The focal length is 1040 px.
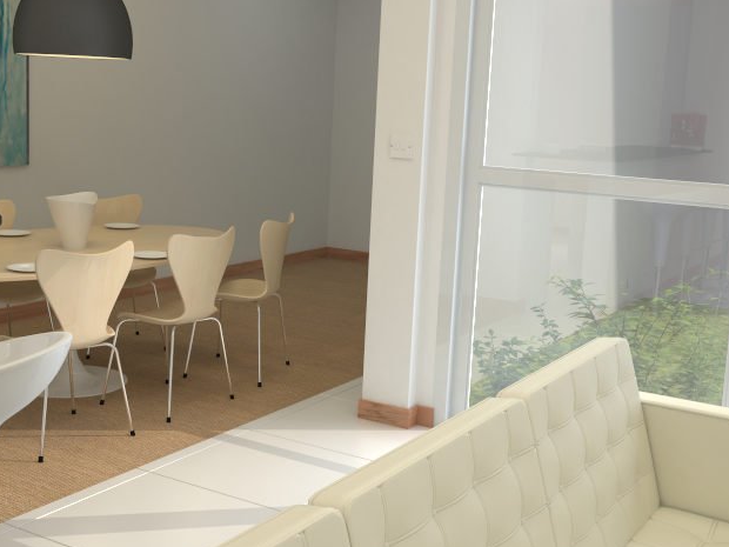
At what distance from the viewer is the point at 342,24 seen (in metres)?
9.75

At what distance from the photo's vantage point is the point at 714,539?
2.87 m

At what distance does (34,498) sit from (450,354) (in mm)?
2017

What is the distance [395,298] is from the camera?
4976 mm

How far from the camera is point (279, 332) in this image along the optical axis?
272 inches

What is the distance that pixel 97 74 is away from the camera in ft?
23.6

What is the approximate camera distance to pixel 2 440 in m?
4.58

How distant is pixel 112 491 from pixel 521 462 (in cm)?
226

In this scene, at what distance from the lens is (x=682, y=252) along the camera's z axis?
4.43 metres

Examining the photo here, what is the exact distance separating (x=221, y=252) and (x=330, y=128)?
500 centimetres

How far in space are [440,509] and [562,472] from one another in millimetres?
599

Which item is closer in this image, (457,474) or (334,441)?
(457,474)

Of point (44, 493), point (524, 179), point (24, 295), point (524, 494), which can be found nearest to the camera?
point (524, 494)

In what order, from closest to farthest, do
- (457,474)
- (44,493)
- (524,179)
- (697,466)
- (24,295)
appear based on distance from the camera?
1. (457,474)
2. (697,466)
3. (44,493)
4. (524,179)
5. (24,295)

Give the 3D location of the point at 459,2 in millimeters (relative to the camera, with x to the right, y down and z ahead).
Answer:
(429, -1229, 4722)

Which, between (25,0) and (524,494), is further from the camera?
(25,0)

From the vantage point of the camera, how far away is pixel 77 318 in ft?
14.4

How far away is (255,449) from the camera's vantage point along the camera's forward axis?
462cm

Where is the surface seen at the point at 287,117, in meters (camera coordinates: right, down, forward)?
(-0.69, -1.40, 9.28)

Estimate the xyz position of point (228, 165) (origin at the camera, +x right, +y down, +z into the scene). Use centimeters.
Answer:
(-113, -90, 863)

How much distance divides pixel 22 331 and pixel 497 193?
3.38 m

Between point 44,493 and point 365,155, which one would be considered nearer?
point 44,493

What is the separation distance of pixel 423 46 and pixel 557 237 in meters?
1.06
